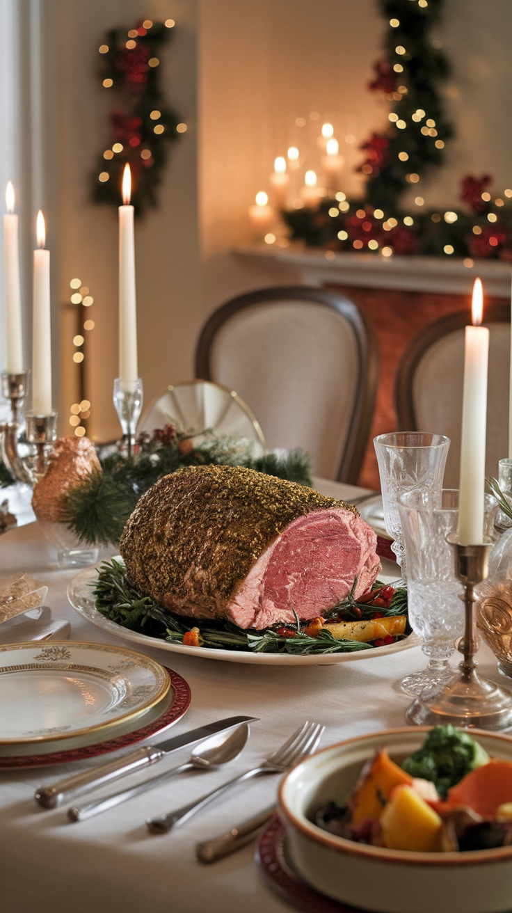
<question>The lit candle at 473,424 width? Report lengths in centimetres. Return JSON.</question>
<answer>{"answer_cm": 2}</answer>
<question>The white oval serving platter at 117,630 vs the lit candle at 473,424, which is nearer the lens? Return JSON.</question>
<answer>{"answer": "lit candle"}</answer>
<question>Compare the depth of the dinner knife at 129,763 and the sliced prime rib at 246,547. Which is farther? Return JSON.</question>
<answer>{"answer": "sliced prime rib"}</answer>
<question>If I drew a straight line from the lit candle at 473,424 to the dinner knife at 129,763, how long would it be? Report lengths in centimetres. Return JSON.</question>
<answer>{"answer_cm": 44}</answer>
